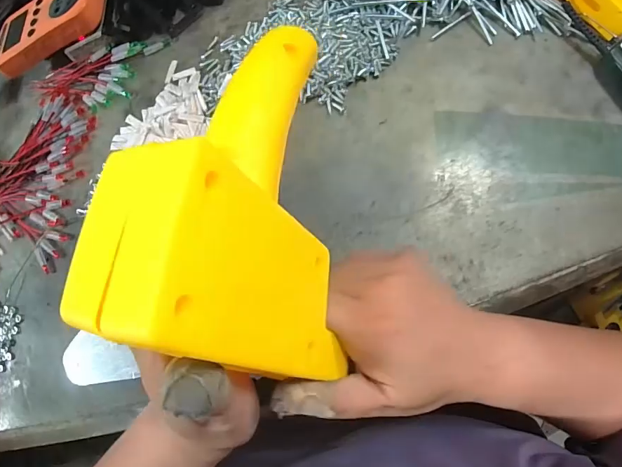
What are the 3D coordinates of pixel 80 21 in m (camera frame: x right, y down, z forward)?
(-0.214, -0.185, 0.311)

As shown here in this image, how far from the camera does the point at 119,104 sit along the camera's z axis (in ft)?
1.147

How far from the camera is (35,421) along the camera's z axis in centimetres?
31.5

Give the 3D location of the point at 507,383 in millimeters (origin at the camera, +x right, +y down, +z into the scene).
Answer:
(108, 85, 213)

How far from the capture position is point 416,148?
320 millimetres

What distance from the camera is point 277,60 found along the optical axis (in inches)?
6.92

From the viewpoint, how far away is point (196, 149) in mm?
113

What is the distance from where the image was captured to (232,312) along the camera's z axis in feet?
0.448

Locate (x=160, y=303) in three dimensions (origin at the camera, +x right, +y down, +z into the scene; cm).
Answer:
(-3.7, 1.7, 10.1)

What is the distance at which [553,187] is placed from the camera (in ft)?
1.006

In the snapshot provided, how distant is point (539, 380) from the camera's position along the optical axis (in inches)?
8.44

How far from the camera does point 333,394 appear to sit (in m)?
0.178
